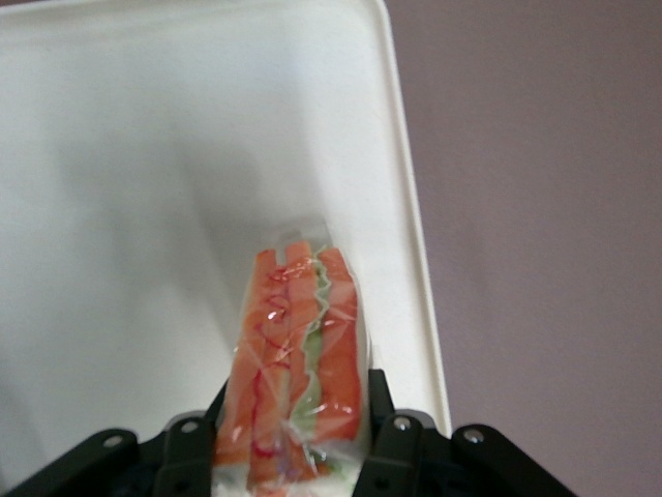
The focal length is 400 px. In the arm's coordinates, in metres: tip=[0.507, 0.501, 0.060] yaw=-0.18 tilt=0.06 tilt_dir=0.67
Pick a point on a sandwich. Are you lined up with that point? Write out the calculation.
Sandwich: at (300, 342)
Going straight down, the gripper lands at: (310, 386)
Error right in the image ≈ -0.003 m
Error up in the image ≈ 0.020 m
Image right, in the arm's axes = (cos(yaw), sin(yaw)) = (cos(-0.18), sin(-0.18)) = (0.984, -0.179)
Image up, in the arm's axes = (-sin(yaw), cos(yaw)) = (0.179, 0.984)
Move = error right × image right + error up × image up = -0.003 × (0.984, -0.179) + 0.020 × (0.179, 0.984) = (0.001, 0.020) m
Target = tip + move = (0.507, 0.501) + (0.001, 0.020) = (0.508, 0.521) m
Distance to move = √(0.001² + 0.020²) = 0.02002 m
Lined up (within 0.02 m)? 0.02002 ≥ 0.02, so no
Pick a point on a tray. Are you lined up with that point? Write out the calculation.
Tray: at (155, 155)
Going straight down, the gripper lands at: (310, 386)
Error right in the image ≈ -0.082 m
Error up in the image ≈ 0.099 m
Image right, in the arm's axes = (cos(yaw), sin(yaw)) = (cos(-0.18), sin(-0.18)) = (0.984, -0.179)
Image up, in the arm's axes = (-sin(yaw), cos(yaw)) = (0.179, 0.984)
Move = error right × image right + error up × image up = -0.082 × (0.984, -0.179) + 0.099 × (0.179, 0.984) = (-0.063, 0.112) m
Target = tip + move = (0.507, 0.501) + (-0.063, 0.112) = (0.444, 0.613) m
Distance to move = √((-0.063)² + 0.112²) = 0.129 m
Lined up (within 0.02 m)? 0.129 ≥ 0.02, so no
